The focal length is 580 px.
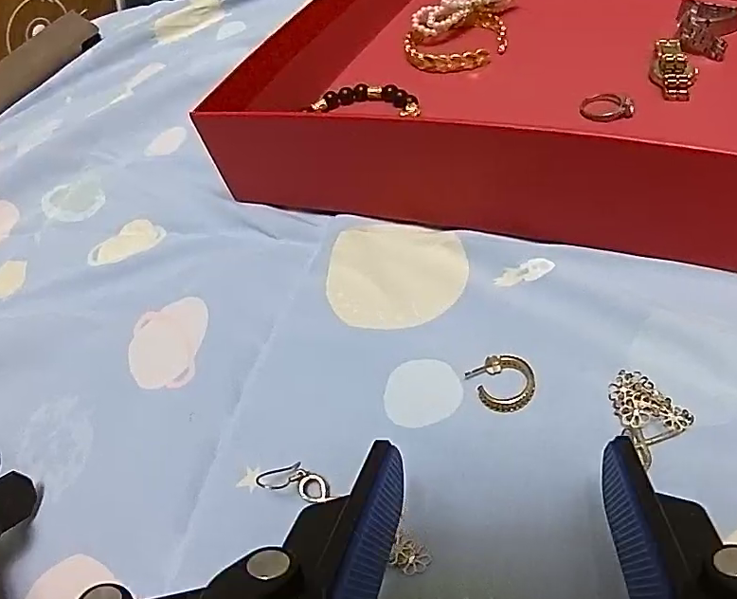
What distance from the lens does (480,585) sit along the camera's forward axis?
13.4 cm

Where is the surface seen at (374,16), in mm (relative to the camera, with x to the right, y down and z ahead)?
(-3, -168, 322)

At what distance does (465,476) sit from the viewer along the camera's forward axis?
154 mm

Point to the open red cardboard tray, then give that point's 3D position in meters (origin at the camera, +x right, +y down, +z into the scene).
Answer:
[548, 177], at (0.055, -0.038, 0.171)

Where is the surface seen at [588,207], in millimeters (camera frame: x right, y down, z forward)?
(69, -30, 173)

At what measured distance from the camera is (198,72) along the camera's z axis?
0.354 metres

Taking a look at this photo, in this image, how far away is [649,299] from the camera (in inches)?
6.67

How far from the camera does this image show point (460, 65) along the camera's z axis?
0.915 ft

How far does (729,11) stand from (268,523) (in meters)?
0.334

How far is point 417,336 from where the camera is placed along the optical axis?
0.614ft

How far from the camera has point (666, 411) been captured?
0.146 metres

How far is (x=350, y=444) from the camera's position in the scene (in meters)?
0.171

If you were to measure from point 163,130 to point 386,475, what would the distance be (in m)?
0.293

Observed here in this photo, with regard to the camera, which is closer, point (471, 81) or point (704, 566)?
point (704, 566)

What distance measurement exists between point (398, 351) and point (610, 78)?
172mm

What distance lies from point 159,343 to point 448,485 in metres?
0.128

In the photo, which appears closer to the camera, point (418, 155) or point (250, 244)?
point (418, 155)

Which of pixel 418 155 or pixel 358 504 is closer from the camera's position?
pixel 358 504
